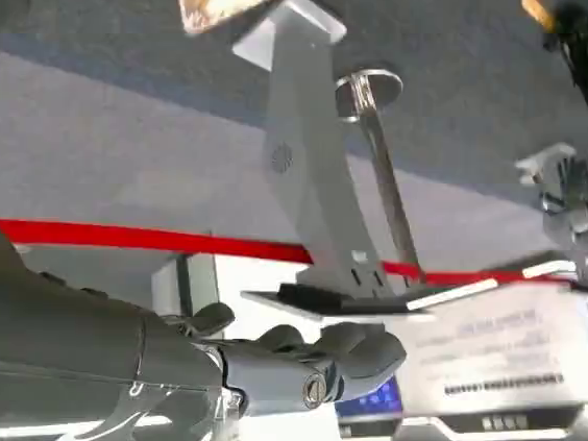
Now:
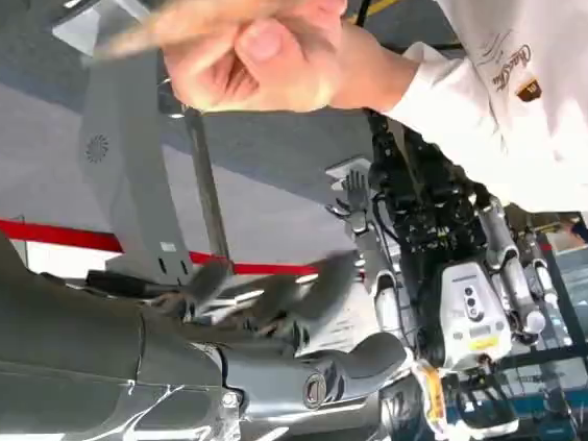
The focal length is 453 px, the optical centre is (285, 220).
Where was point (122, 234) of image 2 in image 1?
[310, 244]
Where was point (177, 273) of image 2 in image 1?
[372, 285]
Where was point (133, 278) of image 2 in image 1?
[328, 292]
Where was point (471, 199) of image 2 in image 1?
out of view
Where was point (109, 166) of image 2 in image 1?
[294, 175]
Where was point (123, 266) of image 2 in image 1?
[315, 278]
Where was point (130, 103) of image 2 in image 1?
[310, 108]
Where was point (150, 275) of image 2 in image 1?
[344, 288]
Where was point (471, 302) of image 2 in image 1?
out of view
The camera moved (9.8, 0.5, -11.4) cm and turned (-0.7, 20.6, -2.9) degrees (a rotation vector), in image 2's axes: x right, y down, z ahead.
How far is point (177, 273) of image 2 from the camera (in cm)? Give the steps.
Match in image 1: (372, 285)
Lens distortion: small
Without the rotation = (372, 285) rotated by (0.7, -20.6, 2.9) degrees = (204, 279)
Shift in x = 204 − 177 = 27 px
Pixels from centre = 204 − 285 = -81 px
Depth = (focal length × move right − pixels from centre × move ahead) / shift = (453 × 9.8 − (-81) × (-11.4)) / 27 = (4439.4 − 923.4) / 27 = 3516 / 27 = 130.2 cm
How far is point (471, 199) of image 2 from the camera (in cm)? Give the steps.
Match in image 1: out of view, so can't triangulate
Estimated depth ≈ 208.2 cm
